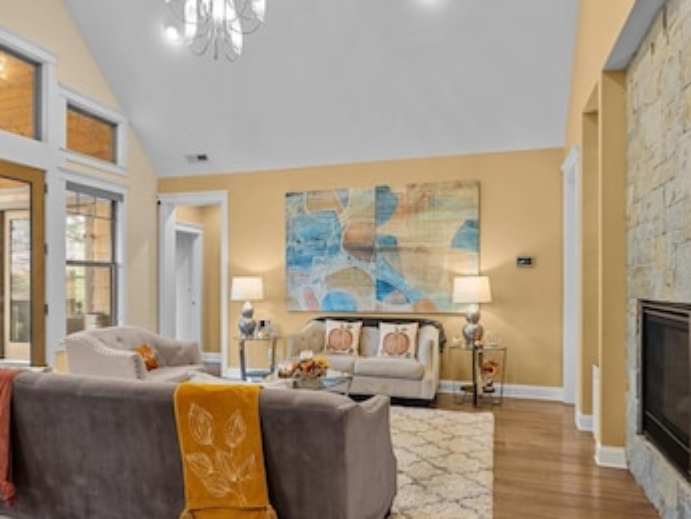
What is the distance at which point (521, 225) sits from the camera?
5.69 m

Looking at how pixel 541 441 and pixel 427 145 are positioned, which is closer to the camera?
pixel 541 441

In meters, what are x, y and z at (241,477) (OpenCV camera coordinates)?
(-0.40, 0.84, 1.92)

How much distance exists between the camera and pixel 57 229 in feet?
17.6

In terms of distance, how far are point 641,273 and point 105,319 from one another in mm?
5705

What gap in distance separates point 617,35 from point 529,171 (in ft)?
9.02

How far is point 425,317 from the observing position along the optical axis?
5911 mm

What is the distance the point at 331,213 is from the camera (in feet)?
20.6

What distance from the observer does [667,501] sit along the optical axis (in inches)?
99.9

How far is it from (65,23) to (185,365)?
155 inches

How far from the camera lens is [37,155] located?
17.0 feet

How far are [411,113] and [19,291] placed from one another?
4.47 meters

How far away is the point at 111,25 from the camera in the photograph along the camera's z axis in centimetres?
563

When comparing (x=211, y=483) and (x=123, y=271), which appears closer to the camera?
(x=211, y=483)

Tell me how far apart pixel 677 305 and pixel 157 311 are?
19.9 ft

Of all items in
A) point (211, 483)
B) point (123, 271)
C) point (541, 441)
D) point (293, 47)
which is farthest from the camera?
point (123, 271)

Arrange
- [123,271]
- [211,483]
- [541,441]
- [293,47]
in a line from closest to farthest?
[211,483]
[541,441]
[293,47]
[123,271]

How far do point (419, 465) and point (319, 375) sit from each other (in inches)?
36.7

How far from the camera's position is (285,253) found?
6507 millimetres

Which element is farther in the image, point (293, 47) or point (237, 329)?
point (237, 329)

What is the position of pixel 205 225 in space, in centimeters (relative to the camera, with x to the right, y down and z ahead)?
(-231, -54, 834)

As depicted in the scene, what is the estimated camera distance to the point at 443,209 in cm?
588

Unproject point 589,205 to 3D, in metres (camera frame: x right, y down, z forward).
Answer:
(1.88, -0.41, 4.03)
